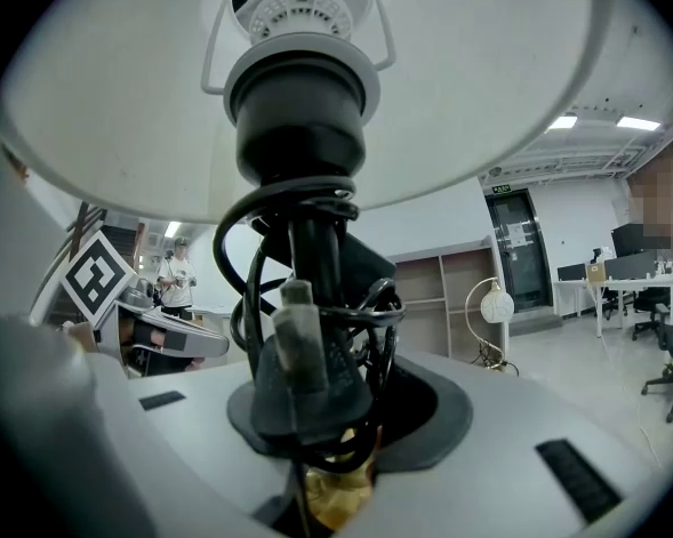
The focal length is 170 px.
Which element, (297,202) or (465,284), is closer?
(297,202)

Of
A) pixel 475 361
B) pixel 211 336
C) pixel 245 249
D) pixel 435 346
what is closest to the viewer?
pixel 211 336

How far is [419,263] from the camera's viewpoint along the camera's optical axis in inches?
35.75

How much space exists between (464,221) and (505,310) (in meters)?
0.548

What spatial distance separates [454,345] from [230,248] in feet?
8.622

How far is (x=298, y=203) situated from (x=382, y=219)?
107.8 cm

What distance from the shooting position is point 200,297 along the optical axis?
2795mm

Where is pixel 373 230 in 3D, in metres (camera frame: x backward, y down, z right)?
(-1.094, -0.255, 0.239)

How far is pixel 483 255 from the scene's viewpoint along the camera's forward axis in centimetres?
72.4

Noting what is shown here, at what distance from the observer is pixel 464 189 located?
79.6cm

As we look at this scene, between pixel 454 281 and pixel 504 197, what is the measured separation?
10.460ft

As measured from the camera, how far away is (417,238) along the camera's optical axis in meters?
0.935

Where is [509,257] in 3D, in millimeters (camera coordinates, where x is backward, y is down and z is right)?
(-2225, -170, 3043)

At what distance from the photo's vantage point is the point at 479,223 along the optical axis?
75.0cm

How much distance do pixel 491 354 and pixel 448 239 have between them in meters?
0.657

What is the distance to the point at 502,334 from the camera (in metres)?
0.560

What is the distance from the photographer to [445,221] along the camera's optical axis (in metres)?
0.855

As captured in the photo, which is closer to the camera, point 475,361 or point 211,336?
point 211,336

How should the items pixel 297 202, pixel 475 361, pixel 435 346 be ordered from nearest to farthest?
pixel 297 202 < pixel 475 361 < pixel 435 346

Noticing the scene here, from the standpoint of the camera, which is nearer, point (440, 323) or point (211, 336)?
point (211, 336)

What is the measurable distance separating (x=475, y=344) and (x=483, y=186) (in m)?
2.946

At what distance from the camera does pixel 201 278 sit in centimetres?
282.9

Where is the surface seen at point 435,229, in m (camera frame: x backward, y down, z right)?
(-0.881, -0.228, 0.569)
